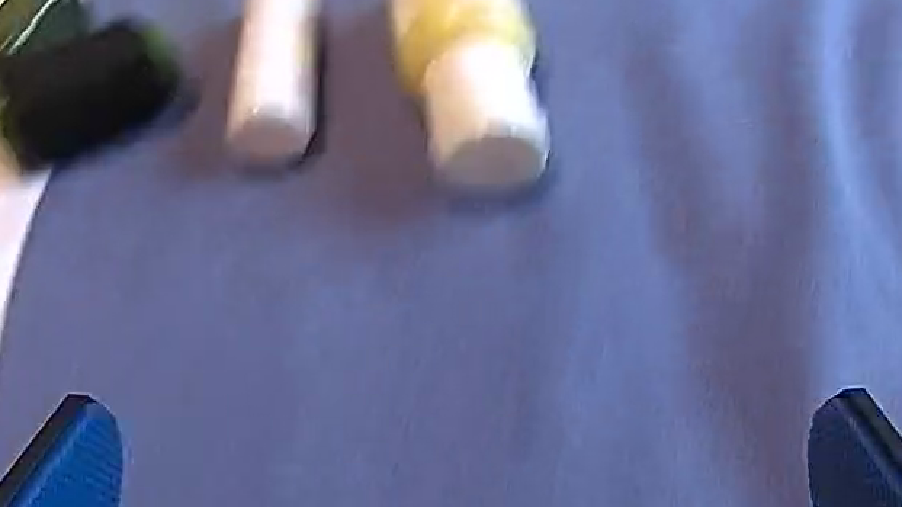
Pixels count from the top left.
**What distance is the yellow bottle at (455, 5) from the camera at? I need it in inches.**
7.9

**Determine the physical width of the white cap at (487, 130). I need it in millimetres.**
24

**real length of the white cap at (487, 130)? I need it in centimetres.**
3.4

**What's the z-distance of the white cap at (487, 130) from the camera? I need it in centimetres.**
18.1

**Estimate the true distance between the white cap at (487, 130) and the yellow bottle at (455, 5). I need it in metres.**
0.036

